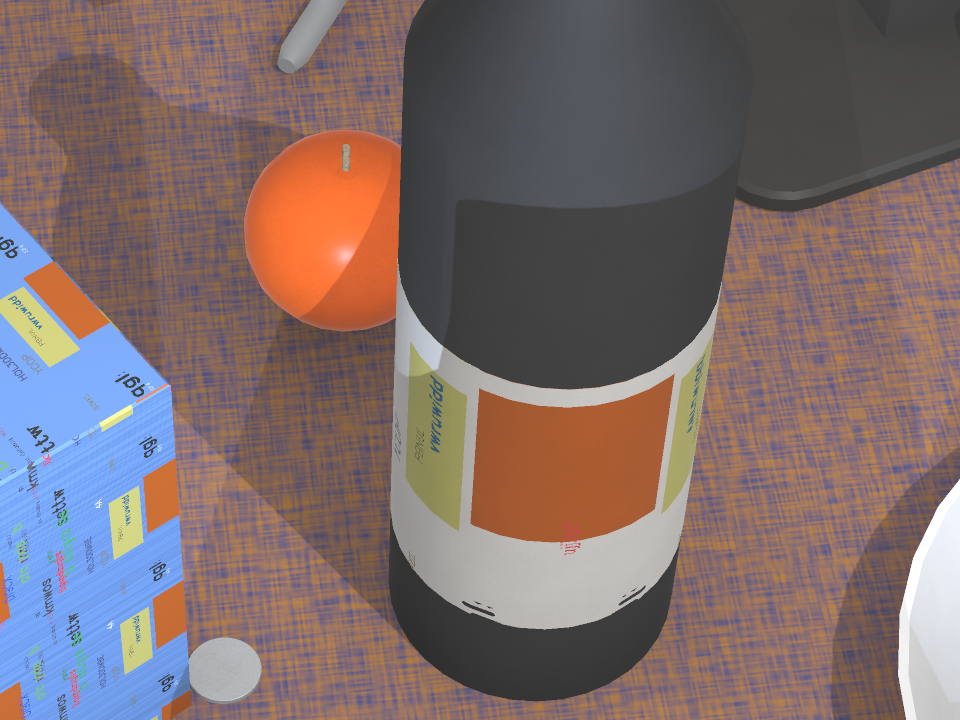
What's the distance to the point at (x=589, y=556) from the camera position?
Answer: 87.6 cm, roughly.
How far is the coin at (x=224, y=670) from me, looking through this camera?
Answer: I'd say 93.4 cm.
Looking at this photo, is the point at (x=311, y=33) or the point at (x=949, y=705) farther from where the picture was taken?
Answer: The point at (x=311, y=33) is more distant.
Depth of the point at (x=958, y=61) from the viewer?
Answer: Around 109.1 cm.
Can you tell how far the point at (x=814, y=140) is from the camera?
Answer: That's 106.6 cm.
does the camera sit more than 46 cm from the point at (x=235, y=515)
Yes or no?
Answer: yes
